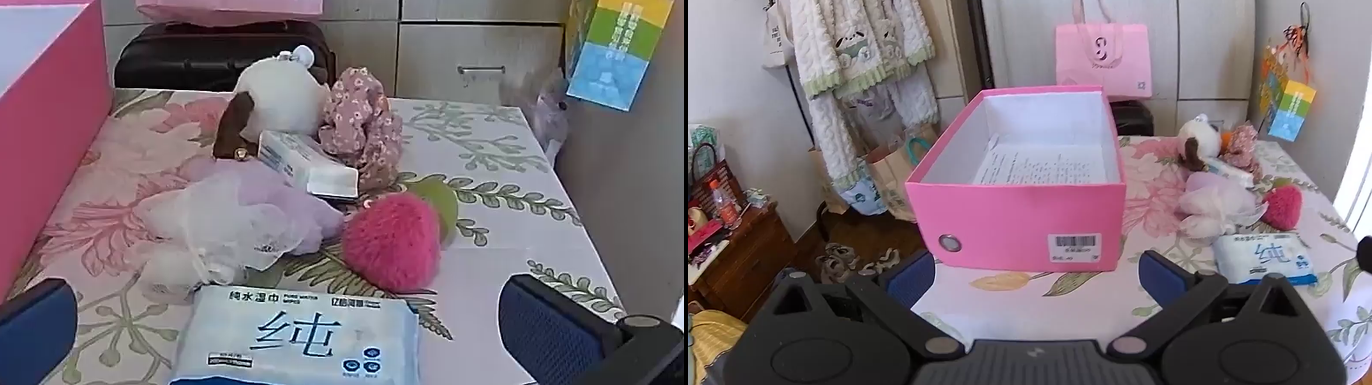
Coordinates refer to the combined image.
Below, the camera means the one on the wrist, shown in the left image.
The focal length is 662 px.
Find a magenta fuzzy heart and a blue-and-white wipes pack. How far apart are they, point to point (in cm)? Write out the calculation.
Magenta fuzzy heart: at (393, 241), depth ≈ 36.2 cm
Blue-and-white wipes pack: at (294, 353), depth ≈ 31.0 cm
Difference in the image plane ≈ 7.3 cm
Depth difference = 36.2 − 31.0 = 5.2 cm
Distance = √(difference in the image plane² + depth difference²) = √(7.3² + 5.2²) = 9.0 cm
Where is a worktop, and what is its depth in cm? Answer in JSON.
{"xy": [497, 216], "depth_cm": 44.6}
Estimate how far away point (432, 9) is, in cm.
123.2
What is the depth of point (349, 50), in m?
1.272
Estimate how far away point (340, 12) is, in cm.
123.4
